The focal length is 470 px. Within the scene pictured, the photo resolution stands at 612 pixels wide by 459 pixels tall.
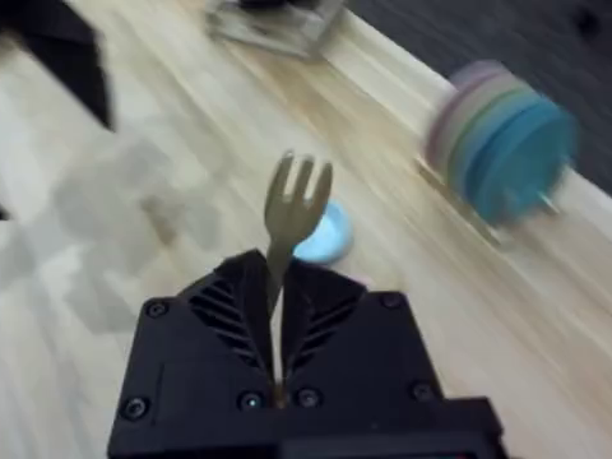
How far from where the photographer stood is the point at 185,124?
0.605m

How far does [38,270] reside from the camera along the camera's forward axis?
515mm

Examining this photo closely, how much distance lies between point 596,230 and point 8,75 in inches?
32.12

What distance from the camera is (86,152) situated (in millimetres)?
598

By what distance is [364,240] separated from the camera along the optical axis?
19.54 inches

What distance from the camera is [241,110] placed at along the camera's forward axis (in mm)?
608

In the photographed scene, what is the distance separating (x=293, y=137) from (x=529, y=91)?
0.856ft

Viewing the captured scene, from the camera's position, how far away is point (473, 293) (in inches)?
17.98

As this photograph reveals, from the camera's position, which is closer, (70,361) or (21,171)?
(70,361)

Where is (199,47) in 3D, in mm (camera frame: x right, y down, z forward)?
(-158, -270, 679)

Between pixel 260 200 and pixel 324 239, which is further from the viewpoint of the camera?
pixel 260 200

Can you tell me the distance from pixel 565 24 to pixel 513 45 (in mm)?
226

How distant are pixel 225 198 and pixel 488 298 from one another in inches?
11.73

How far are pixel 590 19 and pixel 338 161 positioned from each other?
1.863 metres

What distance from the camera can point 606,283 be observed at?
45.1cm

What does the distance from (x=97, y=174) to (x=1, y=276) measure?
164mm

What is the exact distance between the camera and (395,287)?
467 mm

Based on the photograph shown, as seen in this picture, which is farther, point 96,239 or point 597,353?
point 96,239

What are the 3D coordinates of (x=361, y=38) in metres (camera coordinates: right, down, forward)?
(0.076, -0.265, 0.650)

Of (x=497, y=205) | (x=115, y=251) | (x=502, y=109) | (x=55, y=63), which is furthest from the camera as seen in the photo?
(x=115, y=251)

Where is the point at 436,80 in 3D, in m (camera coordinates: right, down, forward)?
(0.164, -0.188, 0.599)

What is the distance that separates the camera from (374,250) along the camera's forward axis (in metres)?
0.489

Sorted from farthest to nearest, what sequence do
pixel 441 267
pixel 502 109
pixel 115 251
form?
1. pixel 115 251
2. pixel 441 267
3. pixel 502 109
